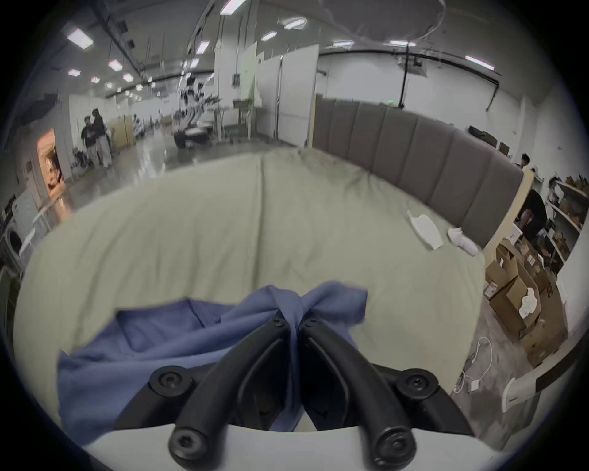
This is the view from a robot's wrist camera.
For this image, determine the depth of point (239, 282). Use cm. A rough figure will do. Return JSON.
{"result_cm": 27}
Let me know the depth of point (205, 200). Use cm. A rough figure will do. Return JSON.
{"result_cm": 46}
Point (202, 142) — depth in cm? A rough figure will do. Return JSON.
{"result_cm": 291}
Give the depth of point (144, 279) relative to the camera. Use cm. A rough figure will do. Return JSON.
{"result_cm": 24}
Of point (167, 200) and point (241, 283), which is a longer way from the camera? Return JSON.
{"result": "point (167, 200)"}
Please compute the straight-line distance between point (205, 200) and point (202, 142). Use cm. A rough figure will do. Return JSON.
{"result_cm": 346}
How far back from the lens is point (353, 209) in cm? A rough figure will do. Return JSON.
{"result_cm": 48}
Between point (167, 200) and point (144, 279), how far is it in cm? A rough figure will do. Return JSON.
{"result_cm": 31}
